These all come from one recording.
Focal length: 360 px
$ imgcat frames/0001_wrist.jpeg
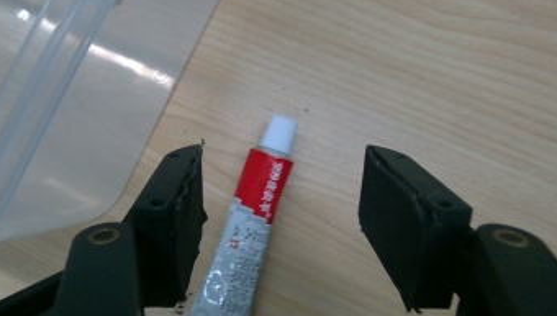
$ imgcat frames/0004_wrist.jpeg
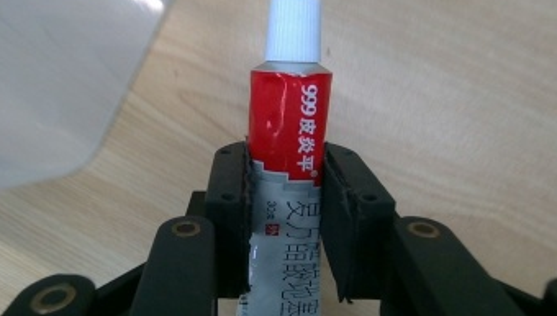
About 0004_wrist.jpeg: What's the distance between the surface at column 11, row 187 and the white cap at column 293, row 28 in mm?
138 millimetres
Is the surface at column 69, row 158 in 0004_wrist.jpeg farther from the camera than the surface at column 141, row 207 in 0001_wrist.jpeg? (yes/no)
yes
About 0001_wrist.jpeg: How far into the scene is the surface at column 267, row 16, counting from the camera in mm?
186 millimetres
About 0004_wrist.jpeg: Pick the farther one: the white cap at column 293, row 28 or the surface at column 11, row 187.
the surface at column 11, row 187
